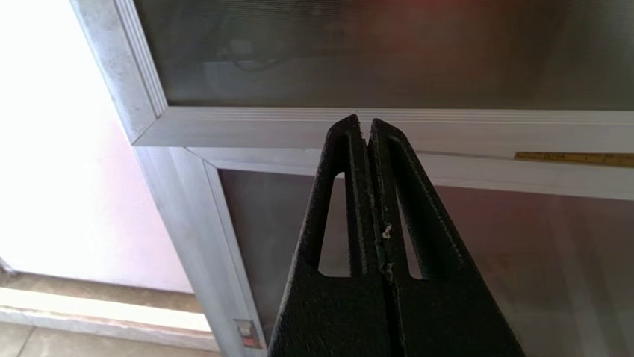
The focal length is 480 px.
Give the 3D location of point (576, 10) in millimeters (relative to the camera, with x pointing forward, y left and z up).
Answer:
(257, -143, 92)

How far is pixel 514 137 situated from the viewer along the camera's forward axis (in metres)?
0.32

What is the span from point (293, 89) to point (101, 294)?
970mm

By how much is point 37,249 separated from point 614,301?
3.441 feet

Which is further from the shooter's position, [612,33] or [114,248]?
[114,248]

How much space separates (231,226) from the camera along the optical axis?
0.45 meters

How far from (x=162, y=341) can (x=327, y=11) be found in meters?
1.11

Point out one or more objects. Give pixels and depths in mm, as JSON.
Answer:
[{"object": "small red latch", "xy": [248, 334], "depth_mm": 629}]

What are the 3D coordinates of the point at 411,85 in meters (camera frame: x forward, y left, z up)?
(0.311, -0.062, 0.061)

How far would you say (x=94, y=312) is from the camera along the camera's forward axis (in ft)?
3.77

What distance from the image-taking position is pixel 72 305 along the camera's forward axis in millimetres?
1147

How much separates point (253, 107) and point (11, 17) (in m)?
0.43

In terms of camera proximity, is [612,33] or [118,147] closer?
[612,33]

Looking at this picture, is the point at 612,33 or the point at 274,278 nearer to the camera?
the point at 612,33

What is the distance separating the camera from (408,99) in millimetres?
319

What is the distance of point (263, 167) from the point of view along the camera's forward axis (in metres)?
0.38

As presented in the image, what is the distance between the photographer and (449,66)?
29.5 centimetres

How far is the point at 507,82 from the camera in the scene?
0.978ft
